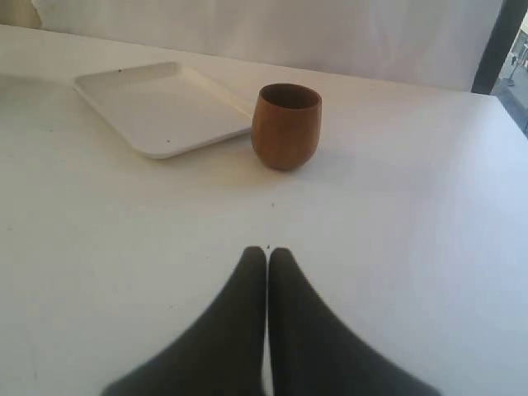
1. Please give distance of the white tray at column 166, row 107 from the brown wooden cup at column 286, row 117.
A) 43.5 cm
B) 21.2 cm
B
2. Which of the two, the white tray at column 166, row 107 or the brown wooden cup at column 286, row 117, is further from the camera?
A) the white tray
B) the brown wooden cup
A
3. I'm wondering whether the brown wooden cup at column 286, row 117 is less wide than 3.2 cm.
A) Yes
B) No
B
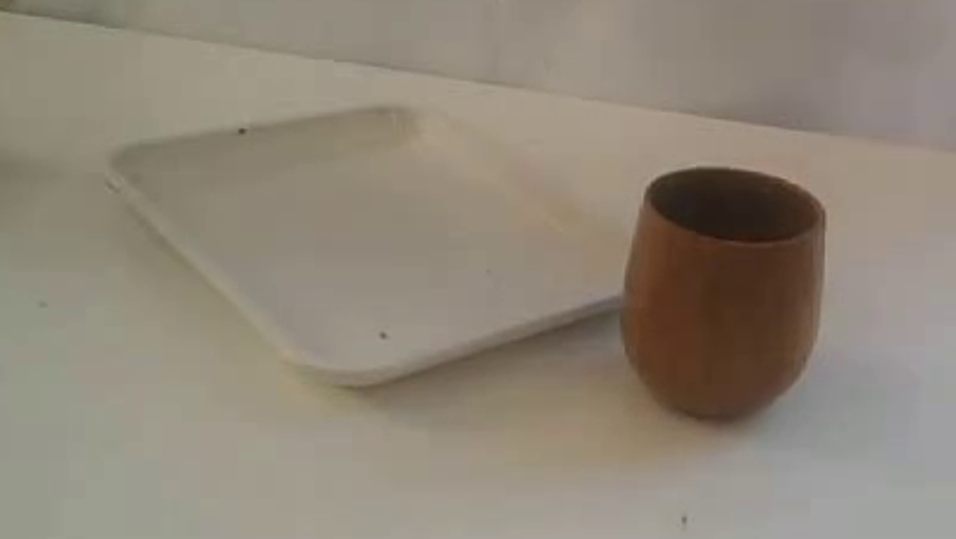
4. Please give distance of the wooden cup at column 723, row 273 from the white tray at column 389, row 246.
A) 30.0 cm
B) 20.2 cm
B
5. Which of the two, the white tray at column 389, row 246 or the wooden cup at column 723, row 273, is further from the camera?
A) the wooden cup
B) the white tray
B
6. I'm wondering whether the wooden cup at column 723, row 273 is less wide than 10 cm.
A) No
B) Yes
B
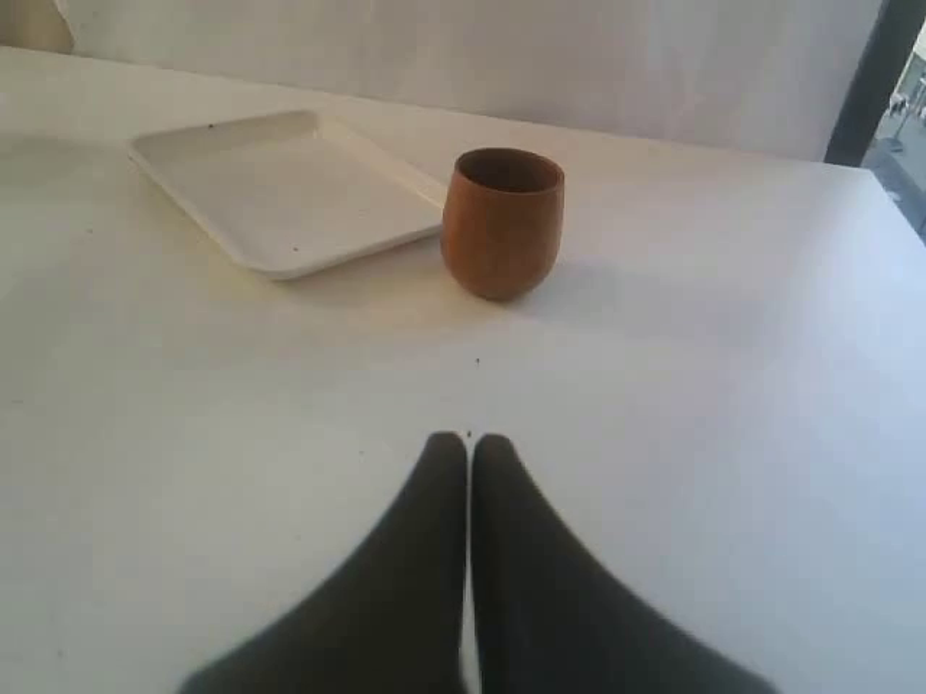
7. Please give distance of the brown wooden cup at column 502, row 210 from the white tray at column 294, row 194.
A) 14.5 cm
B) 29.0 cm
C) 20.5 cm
C
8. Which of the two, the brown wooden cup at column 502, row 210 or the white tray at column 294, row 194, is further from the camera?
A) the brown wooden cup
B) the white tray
B
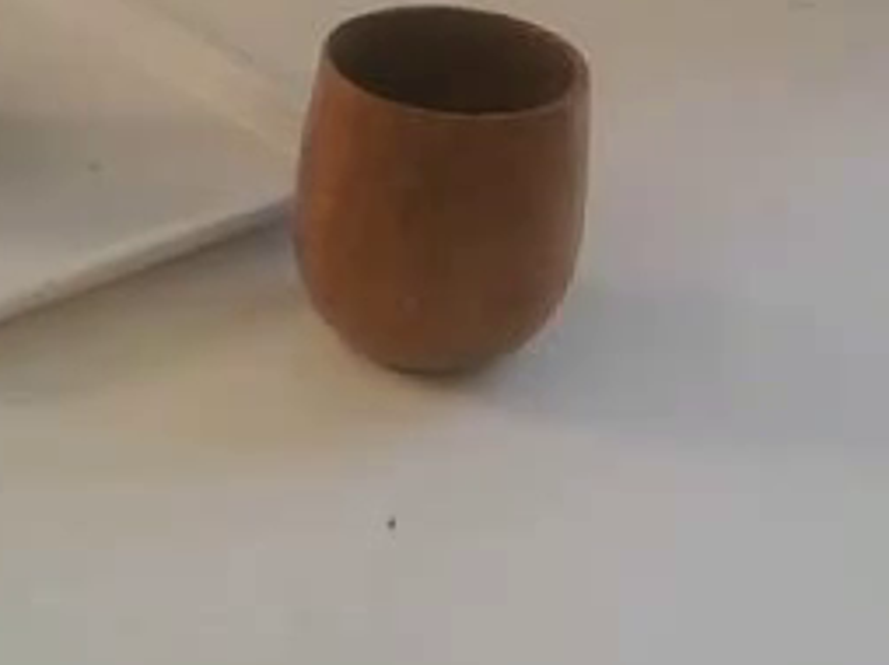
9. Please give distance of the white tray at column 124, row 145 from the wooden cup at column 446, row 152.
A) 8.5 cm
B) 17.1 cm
B
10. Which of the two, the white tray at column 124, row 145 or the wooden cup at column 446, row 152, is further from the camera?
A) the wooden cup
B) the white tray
B
